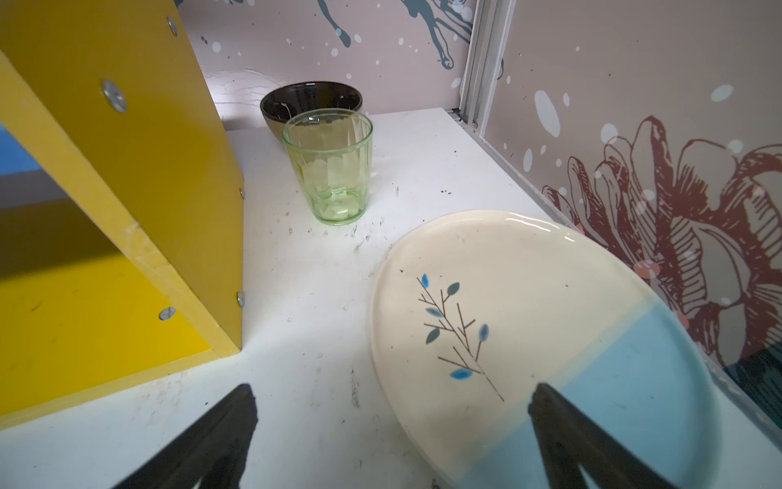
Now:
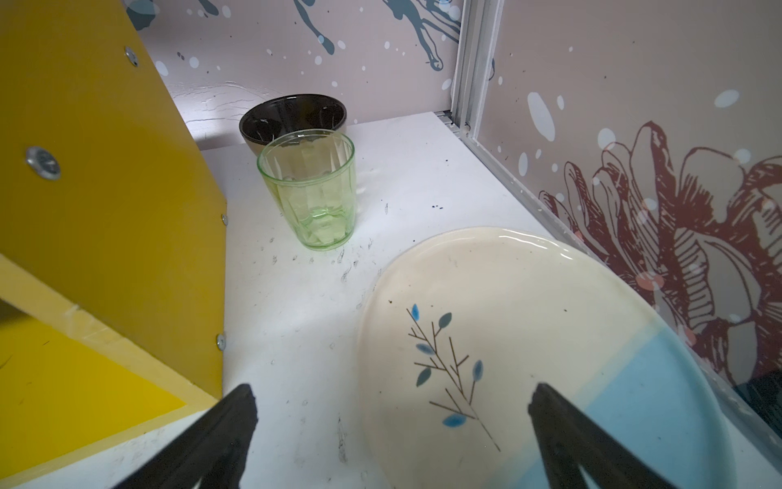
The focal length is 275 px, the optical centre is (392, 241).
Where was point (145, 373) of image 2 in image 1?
[181, 306]
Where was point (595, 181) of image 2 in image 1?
[597, 174]
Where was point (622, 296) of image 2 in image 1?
[620, 275]
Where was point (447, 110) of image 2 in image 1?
[456, 108]
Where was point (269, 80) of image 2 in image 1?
[286, 68]
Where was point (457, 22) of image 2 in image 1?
[469, 23]
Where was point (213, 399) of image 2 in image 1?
[234, 346]
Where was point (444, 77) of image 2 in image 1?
[453, 76]
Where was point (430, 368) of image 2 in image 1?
[439, 329]
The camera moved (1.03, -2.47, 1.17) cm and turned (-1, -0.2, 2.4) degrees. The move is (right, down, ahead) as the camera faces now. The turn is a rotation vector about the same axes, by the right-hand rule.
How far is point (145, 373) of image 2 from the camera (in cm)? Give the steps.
Same point in image 1: (181, 306)
Lens distortion: small, but non-square pixels can throw off triangulation
Depth by eye ≈ 12.7 cm
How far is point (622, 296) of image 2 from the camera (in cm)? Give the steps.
Same point in image 1: (620, 275)
Lens distortion: small
With the camera's turn undone = (620, 275) rotated by (1, 0.2, -2.4) degrees = (622, 261)
Parallax in y = 261 − 296 = -35 px
Pixels from centre = 261 − 241 = 20 px
Depth = (focal length × move down − pixels from centre × move ahead) / parallax = (275 × (-2.47) − 20 × 1.17) / (-35) = (-679.25 − 23.4) / (-35) = -702.65 / (-35) = 20.1 cm
